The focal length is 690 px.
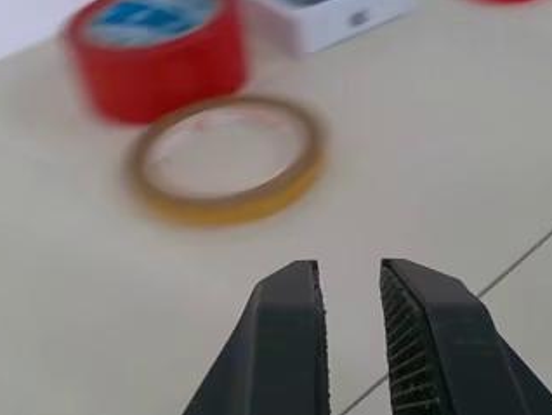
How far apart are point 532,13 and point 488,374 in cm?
43.1

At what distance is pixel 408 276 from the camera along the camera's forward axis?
0.086 meters

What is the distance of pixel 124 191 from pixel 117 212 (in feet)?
0.054

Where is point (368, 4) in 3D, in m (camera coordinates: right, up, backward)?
(0.061, 0.133, -0.450)

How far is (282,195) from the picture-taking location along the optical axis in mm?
327

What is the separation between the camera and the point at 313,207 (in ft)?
1.066

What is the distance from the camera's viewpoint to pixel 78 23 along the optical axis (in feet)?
1.393

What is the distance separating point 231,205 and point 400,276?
24.2cm

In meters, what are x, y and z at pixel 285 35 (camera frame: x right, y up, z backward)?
(0.006, 0.112, -0.448)

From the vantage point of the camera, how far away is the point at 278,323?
0.076 meters

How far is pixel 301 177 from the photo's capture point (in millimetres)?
333

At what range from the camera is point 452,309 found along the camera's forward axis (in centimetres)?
7.5

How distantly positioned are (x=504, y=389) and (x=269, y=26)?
417mm

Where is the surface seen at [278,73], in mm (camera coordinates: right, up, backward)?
(2, 83, -430)

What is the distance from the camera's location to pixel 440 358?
0.226 ft

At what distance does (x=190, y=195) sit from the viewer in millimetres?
340
